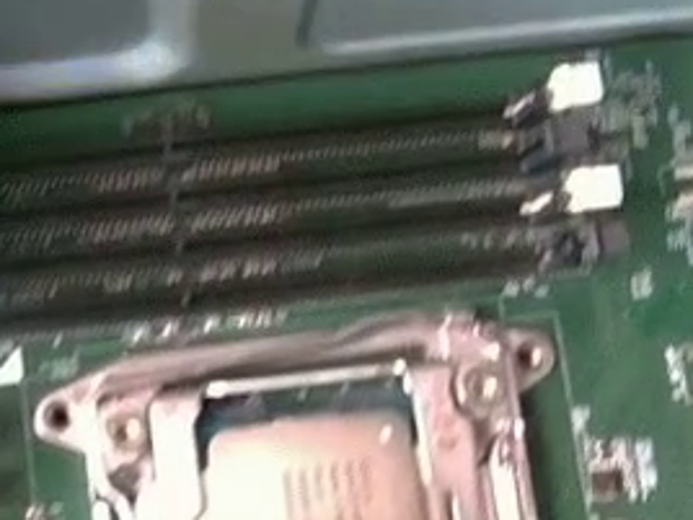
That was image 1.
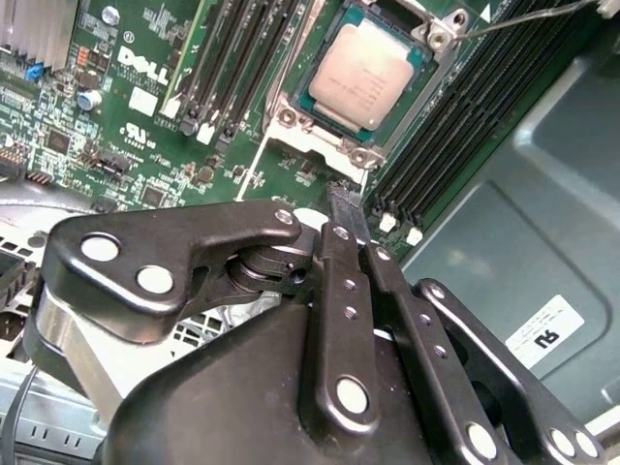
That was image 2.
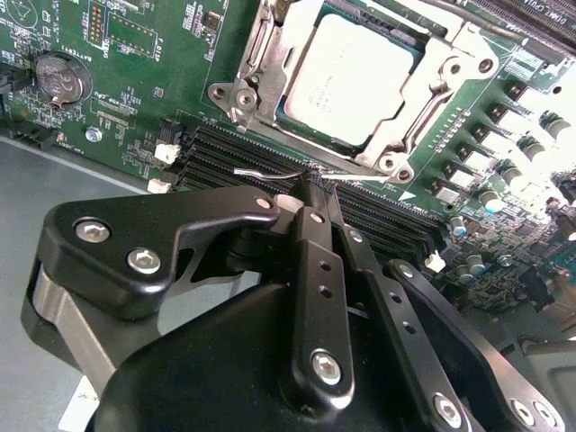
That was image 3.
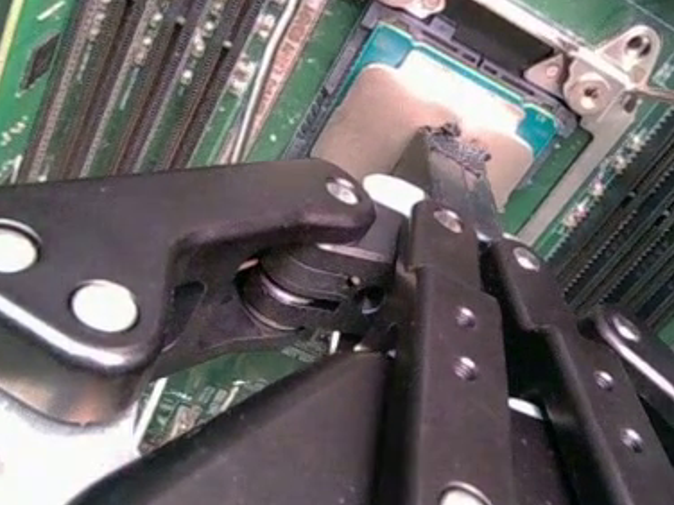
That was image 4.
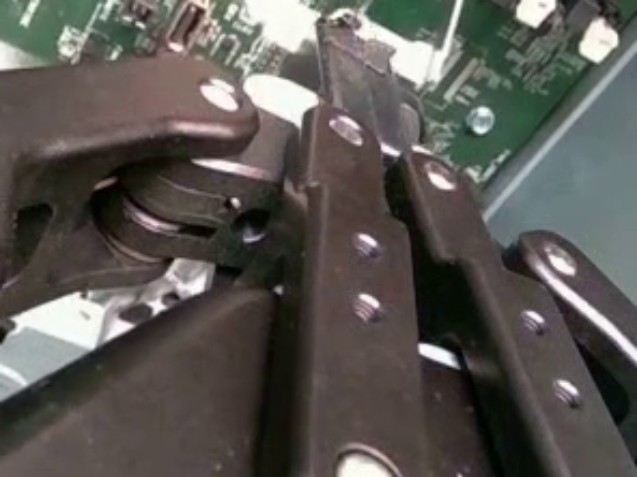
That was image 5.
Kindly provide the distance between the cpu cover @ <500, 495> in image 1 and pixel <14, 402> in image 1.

3.8 inches

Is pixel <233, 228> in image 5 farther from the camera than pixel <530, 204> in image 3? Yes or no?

no

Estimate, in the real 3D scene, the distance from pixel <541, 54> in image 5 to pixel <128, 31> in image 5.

4.5 inches

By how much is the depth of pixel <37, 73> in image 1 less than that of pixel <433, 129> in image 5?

1.9 inches

